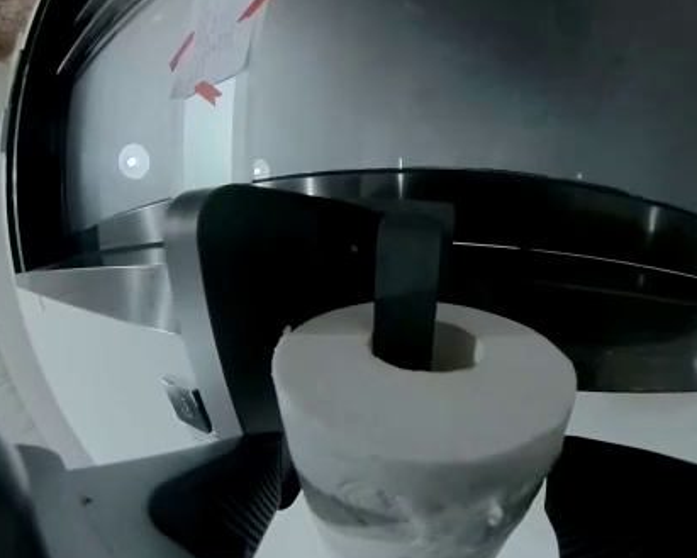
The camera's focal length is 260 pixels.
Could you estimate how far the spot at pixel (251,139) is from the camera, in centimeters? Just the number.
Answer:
44.6
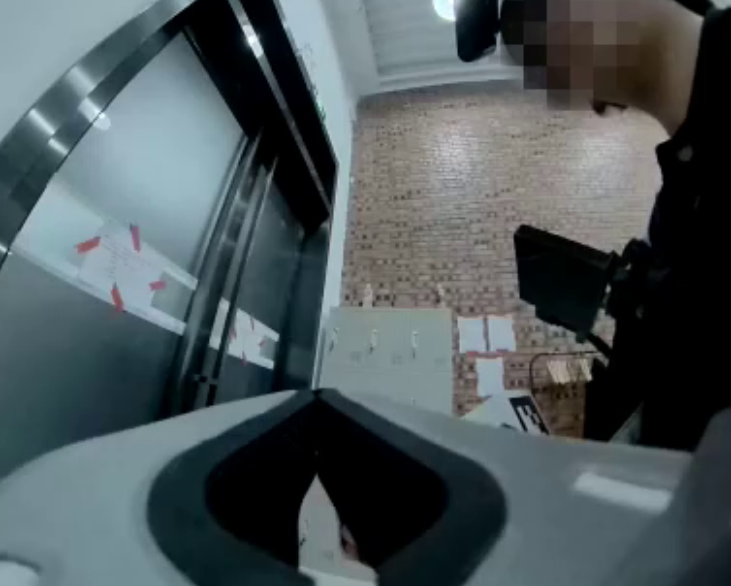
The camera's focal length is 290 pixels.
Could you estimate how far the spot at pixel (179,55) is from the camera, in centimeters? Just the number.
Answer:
90.1
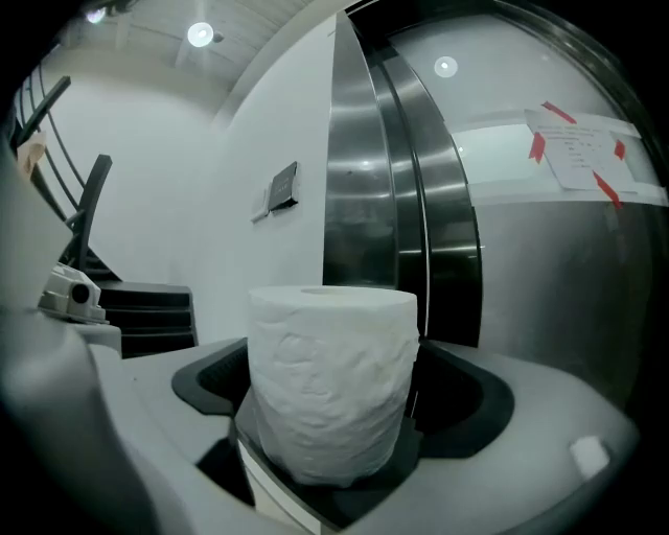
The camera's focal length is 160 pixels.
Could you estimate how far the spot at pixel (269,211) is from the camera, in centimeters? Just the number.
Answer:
35.3
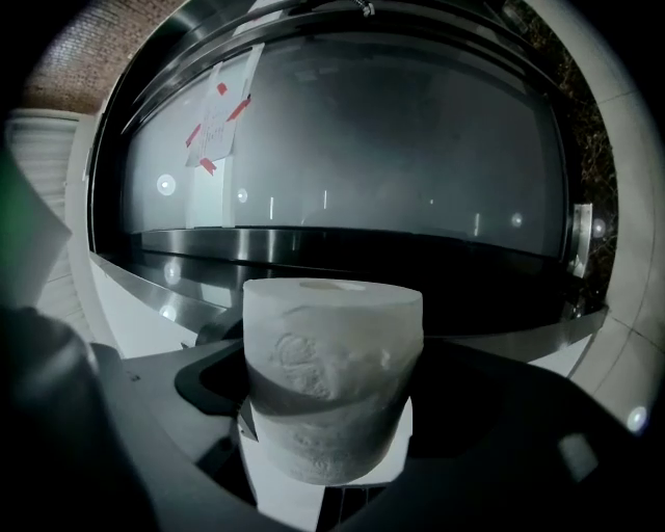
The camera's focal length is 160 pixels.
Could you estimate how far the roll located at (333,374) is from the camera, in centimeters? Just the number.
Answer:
5.1
